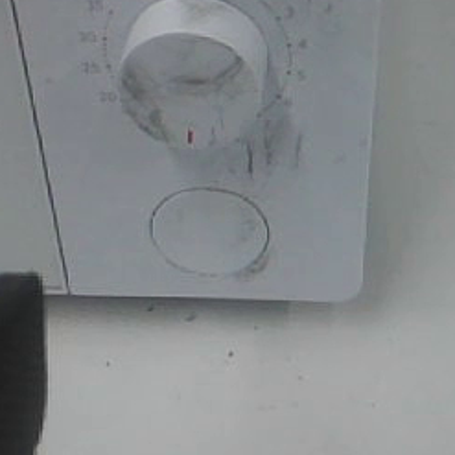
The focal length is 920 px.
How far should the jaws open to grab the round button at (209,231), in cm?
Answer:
About 3.5 cm across.
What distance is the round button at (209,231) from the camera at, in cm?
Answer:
Its depth is about 27.7 cm.
